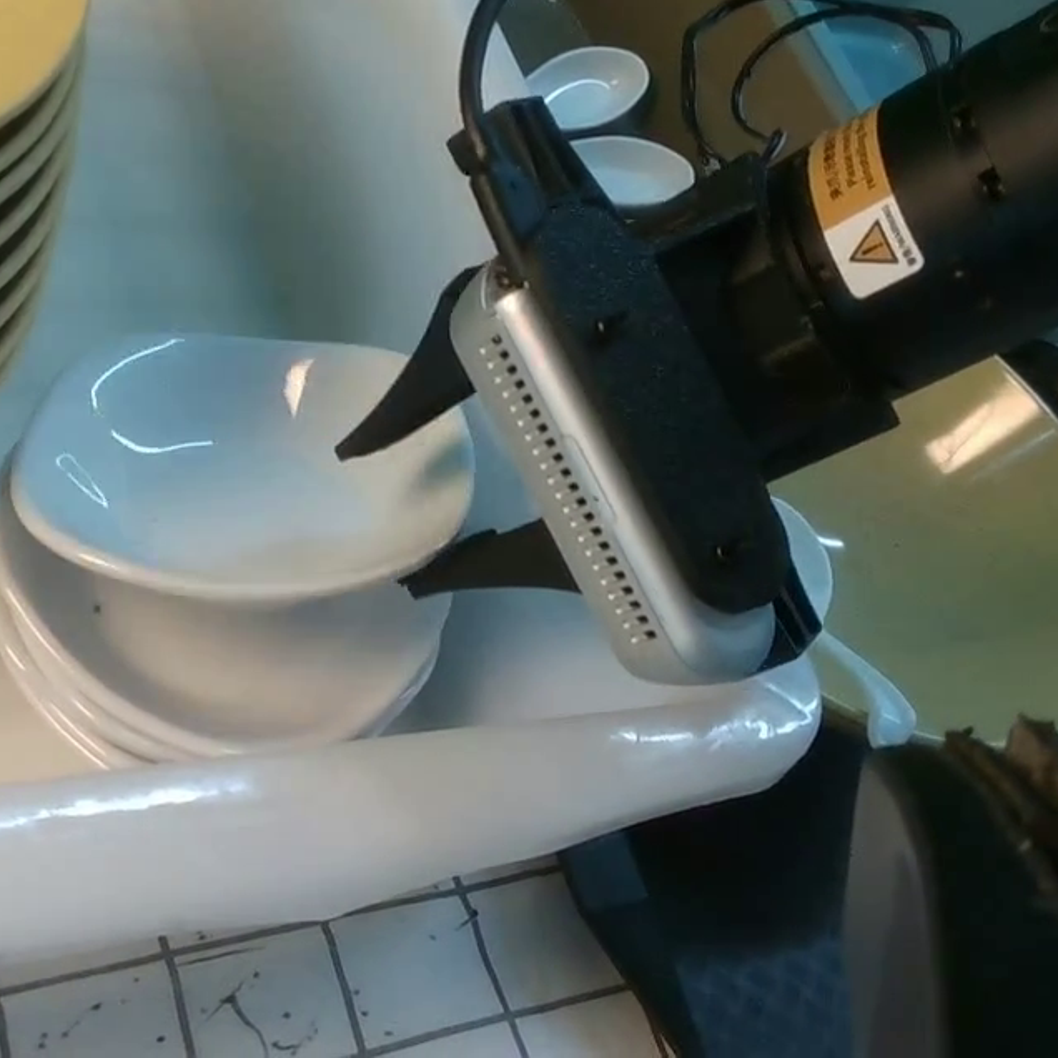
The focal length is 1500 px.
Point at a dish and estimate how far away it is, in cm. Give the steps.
Location: (183, 489)
Edge pixels: (14, 454), (473, 486)
Size in pixels = sqrt((473 - 14)^2 + (486 - 454)^2) = 460 px
True size: about 12.9 cm
Depth = focal length * true size / size in pixels = 1500 * 12.9 / 460 = 42.1 cm
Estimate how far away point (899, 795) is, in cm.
10.8
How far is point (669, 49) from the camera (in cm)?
75.7
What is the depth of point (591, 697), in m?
0.43
